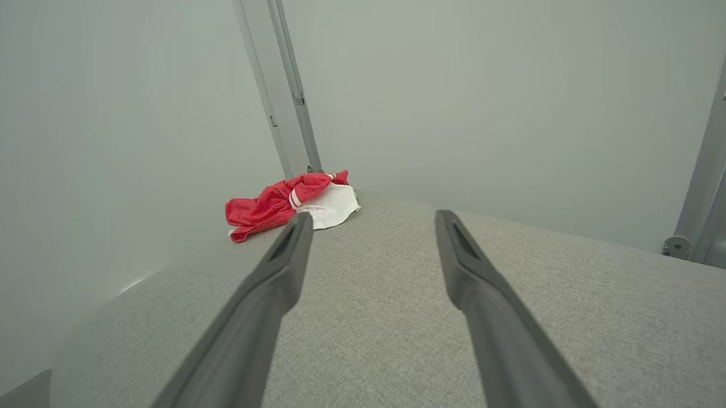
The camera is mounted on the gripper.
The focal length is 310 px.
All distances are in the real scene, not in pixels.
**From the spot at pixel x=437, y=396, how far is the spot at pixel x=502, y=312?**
7.4 inches

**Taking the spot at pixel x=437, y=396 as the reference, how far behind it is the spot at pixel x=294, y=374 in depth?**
1.5 inches

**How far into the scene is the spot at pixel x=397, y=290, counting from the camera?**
12.6 inches

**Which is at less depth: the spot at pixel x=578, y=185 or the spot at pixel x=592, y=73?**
the spot at pixel x=592, y=73

